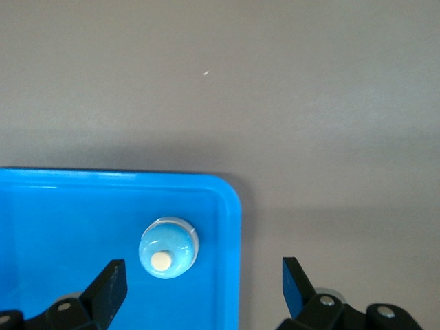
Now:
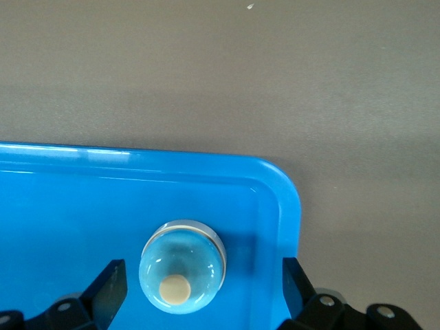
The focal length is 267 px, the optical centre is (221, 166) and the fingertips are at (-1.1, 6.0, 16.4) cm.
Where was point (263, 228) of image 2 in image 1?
[219, 220]
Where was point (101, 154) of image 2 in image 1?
[108, 175]
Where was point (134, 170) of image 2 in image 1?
[132, 185]
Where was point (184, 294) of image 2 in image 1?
[167, 264]
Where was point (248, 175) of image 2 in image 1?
[206, 187]
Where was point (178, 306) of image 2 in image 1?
[164, 272]
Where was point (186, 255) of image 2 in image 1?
[169, 239]
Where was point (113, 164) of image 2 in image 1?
[117, 182]
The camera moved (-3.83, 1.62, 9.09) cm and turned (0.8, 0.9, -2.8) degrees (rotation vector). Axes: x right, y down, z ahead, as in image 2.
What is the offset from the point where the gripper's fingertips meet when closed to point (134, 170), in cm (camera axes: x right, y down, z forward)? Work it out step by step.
Match in image 1: (132, 185)
Lens distortion: small, but the parallax is too slight for a reliable depth
Depth by eye ≈ 17.2 cm
Right of the camera = (x − centre x) × depth ÷ focal length = (134 − 221) × 17.2 ÷ 267 = -5.6 cm
Down from the camera = (y − centre y) × depth ÷ focal length = (170 − 166) × 17.2 ÷ 267 = 0.3 cm
From the fingertips = (right, down, depth) − fingertips = (-5.6, 0.3, 17.2) − (-1.1, 6.0, 16.4) = (-4.5, -5.7, 0.8) cm
Is that point where the fingertips would close? no
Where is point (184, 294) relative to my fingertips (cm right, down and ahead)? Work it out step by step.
Match in image 1: (167, 264)
Lens distortion: small
Without the rotation = (167, 264) rotated by (-0.8, -0.9, 2.8) degrees = (157, 266)
Shift in y = 266 − 294 = -28 px
Pixels from centre = 266 − 166 = 100 px
Depth = (focal length × move down − pixels from centre × move ahead) ÷ shift = (267 × 1.62 − 100 × 9.09) ÷ (-28) = (432.54 − 909) ÷ (-28) = -476.46 ÷ (-28) = 17.0 cm
Right of the camera ≈ -2.4 cm
Down from the camera ≈ 8.3 cm
From the fingertips = (right, down, depth) − fingertips = (-2.4, 8.3, 17.0) − (-1.1, 6.0, 16.4) = (-1.3, 2.3, 0.6) cm
Is that point where the fingertips would close? no
